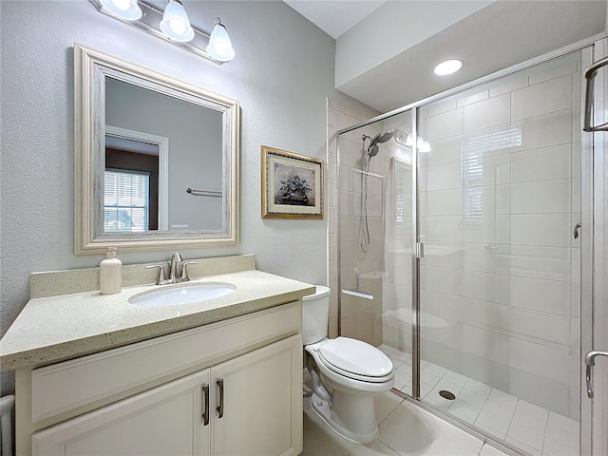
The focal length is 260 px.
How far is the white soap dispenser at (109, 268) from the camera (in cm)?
105.0
